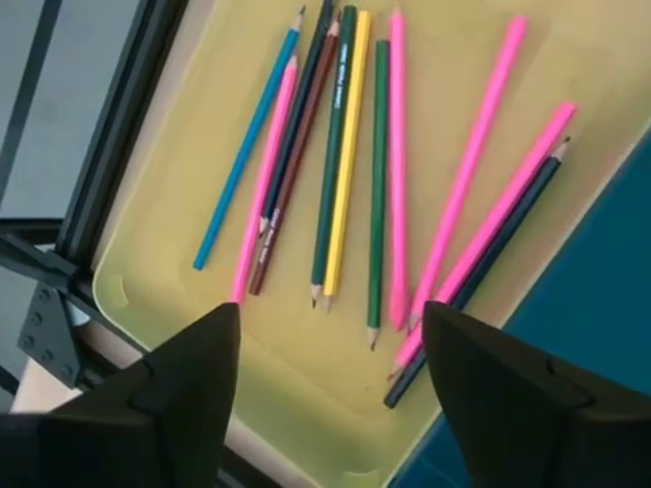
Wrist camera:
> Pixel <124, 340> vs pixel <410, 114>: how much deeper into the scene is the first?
About 66 millimetres
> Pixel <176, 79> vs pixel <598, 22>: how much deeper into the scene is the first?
About 65 millimetres
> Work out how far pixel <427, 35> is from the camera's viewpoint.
About 245 millimetres
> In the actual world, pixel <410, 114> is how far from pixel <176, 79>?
About 157 millimetres
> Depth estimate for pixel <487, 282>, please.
About 244 millimetres
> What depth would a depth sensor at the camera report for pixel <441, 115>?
About 245 millimetres
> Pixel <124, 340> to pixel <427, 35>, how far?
About 287 millimetres
